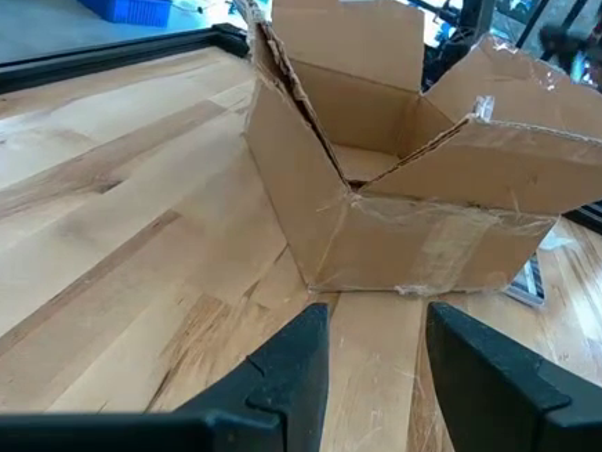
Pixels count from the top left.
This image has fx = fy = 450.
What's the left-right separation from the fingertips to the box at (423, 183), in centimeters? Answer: right 3.9 centimeters
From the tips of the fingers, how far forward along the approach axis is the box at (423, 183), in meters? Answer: ~0.178 meters
